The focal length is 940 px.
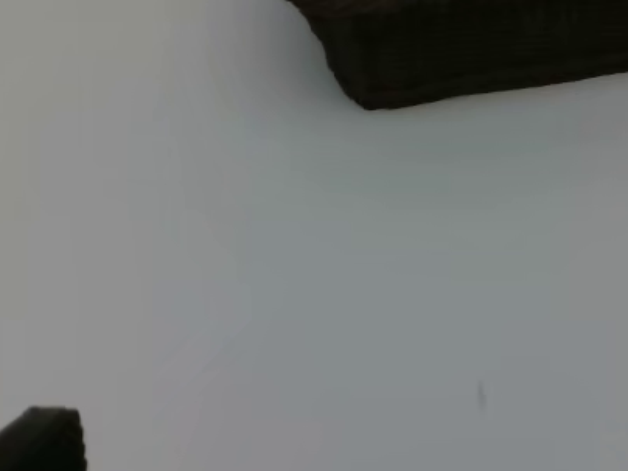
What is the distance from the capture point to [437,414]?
16.86 inches

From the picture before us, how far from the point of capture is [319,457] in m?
0.423

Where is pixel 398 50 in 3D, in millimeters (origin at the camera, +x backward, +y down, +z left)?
(-505, -100, -46)

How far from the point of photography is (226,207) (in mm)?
522

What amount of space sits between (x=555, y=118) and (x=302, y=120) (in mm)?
147

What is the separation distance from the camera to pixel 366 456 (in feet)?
1.381

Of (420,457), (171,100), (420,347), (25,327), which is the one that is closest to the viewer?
(420,457)

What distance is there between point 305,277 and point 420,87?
13.7cm

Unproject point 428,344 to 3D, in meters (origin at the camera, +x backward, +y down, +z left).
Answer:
(-0.451, 0.052, -0.055)

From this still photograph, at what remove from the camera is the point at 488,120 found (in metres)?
0.537

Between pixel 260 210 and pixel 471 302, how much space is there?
0.129 m

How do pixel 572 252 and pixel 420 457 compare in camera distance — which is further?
pixel 572 252

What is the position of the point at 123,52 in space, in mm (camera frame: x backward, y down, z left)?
(-616, -119, 123)

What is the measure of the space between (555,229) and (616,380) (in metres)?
0.090

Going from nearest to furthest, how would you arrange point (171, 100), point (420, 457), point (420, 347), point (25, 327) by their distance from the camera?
point (420, 457)
point (420, 347)
point (25, 327)
point (171, 100)

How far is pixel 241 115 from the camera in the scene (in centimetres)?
56.6

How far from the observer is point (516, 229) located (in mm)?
486

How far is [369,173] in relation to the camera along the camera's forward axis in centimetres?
52.5

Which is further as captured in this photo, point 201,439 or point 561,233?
point 561,233

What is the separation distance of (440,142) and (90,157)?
204 mm

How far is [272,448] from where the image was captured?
429 mm

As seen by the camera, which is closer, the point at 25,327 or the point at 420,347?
the point at 420,347

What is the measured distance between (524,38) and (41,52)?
31.6cm
